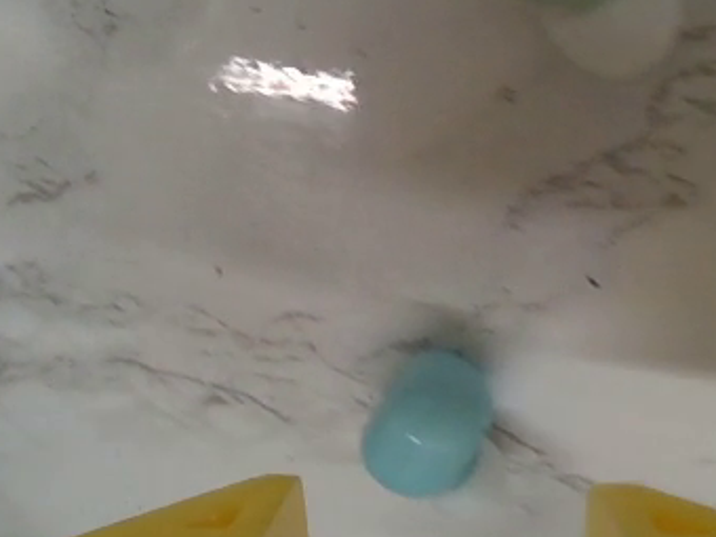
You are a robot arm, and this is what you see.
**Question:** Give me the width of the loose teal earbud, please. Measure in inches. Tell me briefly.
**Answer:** I'd estimate 0.6 inches.

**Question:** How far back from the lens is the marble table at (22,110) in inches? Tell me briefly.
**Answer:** Maybe 4.3 inches.

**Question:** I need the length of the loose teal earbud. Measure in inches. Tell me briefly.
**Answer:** About 0.9 inches.

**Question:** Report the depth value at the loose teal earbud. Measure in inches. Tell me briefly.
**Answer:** Somewhere near 4.1 inches.

